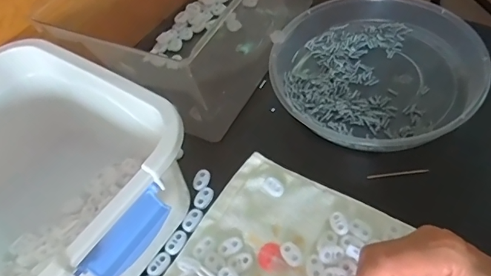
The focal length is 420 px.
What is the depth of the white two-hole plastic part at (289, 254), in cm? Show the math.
Opposite edges: (291, 241), (291, 267)
Physical span ≈ 2.2 cm
Apparent span = 267 - 241 = 26 px
Depth = focal length × physical span / apparent span = 420 × 2.2 / 26 = 35.5 cm
